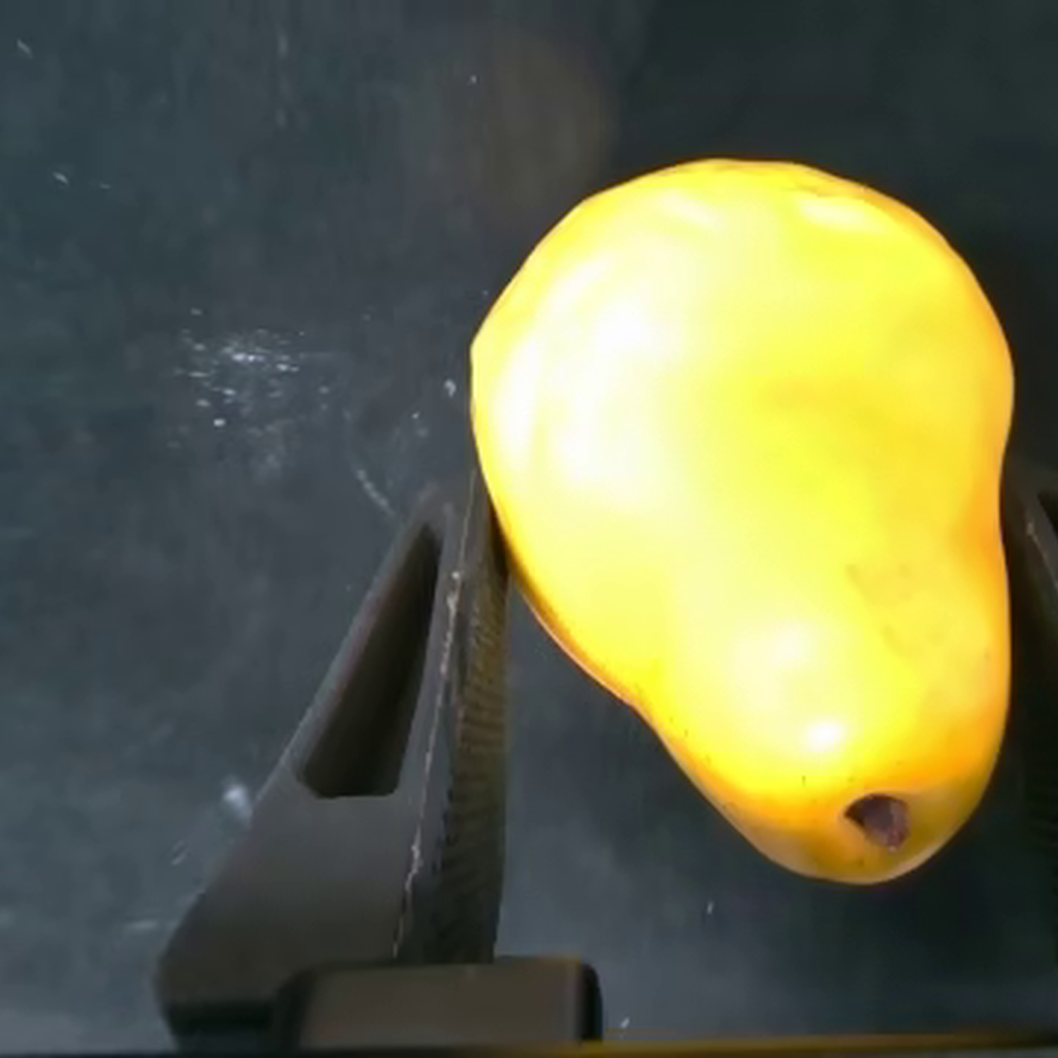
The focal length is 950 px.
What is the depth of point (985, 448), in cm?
9.6
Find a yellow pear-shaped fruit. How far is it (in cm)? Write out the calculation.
Pixel: (745, 386)
Opposite edges: (498, 515), (998, 525)
Span in pixels = sqrt((998 - 498)**2 + (525 - 515)**2) = 500 px
Actual span ~ 5.0 cm
Depth = focal length * actual span / span in pixels = 950 * 5.0 / 500 = 9.5 cm
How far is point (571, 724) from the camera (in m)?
0.184
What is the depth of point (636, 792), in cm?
19.2
